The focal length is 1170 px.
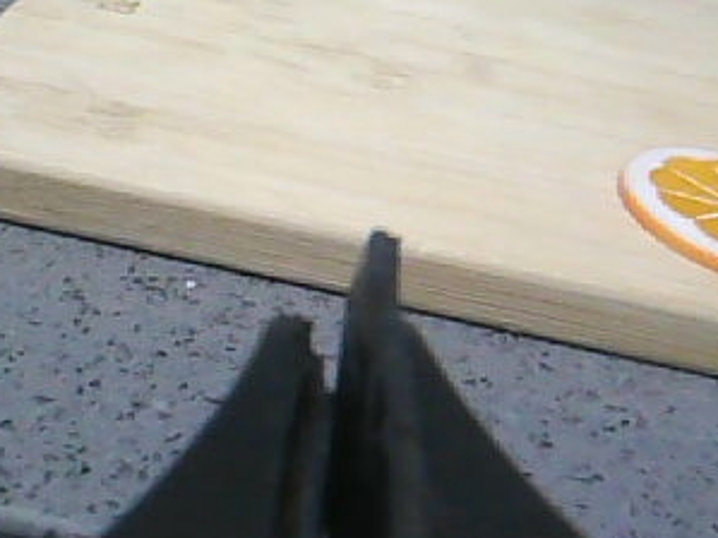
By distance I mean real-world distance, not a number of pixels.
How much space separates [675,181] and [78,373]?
151mm

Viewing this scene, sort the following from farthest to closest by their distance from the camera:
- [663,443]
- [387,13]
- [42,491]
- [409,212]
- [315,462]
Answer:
1. [387,13]
2. [409,212]
3. [663,443]
4. [42,491]
5. [315,462]

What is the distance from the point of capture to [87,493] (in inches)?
7.86

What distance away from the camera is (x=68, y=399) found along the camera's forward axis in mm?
217

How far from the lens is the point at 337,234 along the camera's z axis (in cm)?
25.1

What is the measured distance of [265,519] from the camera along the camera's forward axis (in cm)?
8.3

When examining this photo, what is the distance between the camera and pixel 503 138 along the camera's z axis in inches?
11.83

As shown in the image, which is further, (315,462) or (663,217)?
(663,217)

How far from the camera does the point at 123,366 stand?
0.227 metres

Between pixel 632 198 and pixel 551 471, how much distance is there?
82 mm

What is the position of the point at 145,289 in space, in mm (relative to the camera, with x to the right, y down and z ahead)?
(-45, 4, 247)

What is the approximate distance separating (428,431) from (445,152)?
0.649 feet

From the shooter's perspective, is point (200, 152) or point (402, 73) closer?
point (200, 152)

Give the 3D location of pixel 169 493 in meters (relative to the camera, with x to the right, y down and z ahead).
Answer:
(-0.014, 0.016, 0.088)

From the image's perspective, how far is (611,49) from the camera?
0.365m

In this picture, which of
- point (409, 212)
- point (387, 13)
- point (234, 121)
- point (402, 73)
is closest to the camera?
point (409, 212)

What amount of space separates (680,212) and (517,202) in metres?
0.038

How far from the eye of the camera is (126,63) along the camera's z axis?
11.65 inches

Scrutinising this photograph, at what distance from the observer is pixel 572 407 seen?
241mm

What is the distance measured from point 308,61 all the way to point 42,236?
0.096 m

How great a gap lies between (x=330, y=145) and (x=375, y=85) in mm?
39

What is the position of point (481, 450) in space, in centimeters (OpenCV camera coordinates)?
(1.0, 1.4, 9.5)

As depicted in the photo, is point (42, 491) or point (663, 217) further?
point (663, 217)
